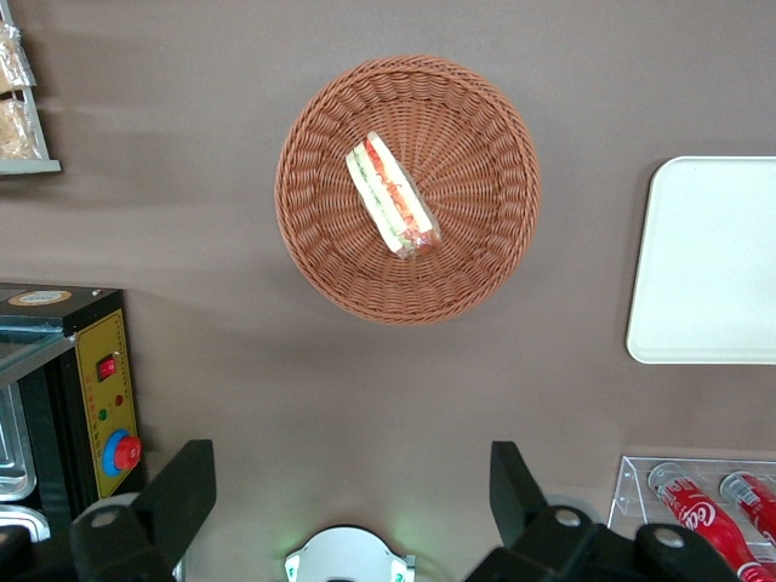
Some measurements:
> OK, so which way does the basket at (326, 254) need to be slid to line up with the gripper, left or right in this view?
Right
> Quick one: is the sandwich right or left of the gripper in the frame?
Right
> If the gripper moves 190 millimetres straight forward, do its fingertips overshoot the position level with the sandwich? (yes/no)
No
